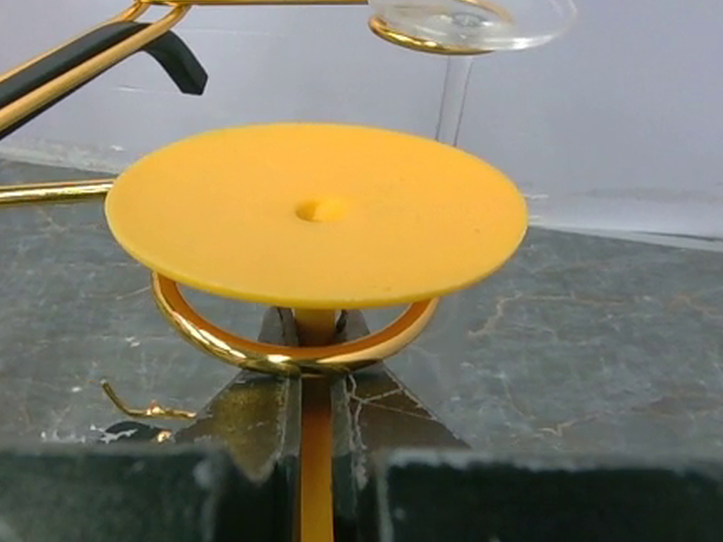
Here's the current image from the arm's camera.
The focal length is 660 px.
Judging from the image, how far is pixel [640, 323] from pixel [74, 365]? Report lengths in m. roughly 0.414 m
Judging from the image, how far is pixel [39, 278] from pixel [521, 327]? Report lengths in m. roughly 0.388 m
Judging from the image, how far is pixel [215, 306] from pixel [208, 126]? Report lengths in m. roughly 0.195 m
From the camera, how far is pixel [640, 323]? Report lengths in m. 0.496 m or so.
